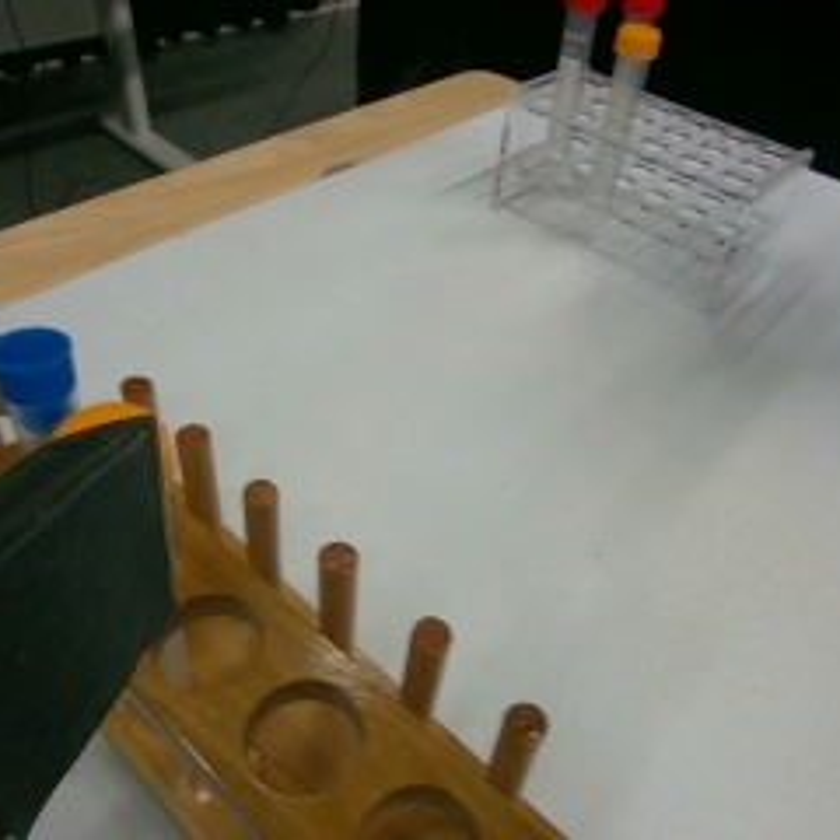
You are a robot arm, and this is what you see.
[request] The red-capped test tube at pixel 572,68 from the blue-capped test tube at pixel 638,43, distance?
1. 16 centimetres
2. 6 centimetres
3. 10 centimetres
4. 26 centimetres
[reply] 2
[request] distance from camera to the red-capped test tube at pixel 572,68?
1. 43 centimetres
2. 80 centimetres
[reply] 1
